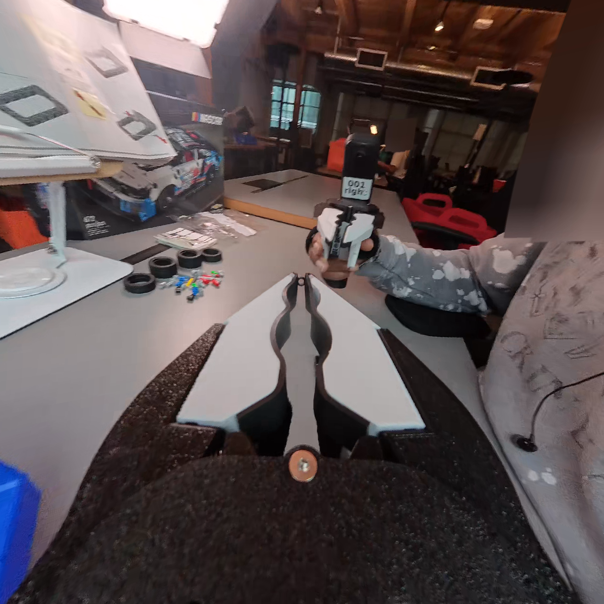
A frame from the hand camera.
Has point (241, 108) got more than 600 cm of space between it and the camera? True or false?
false
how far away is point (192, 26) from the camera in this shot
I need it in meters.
0.554 m
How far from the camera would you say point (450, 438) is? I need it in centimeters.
6.0 cm
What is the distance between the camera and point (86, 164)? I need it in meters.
0.325 m
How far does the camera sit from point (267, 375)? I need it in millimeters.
76 mm
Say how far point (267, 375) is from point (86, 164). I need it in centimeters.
41.6 cm
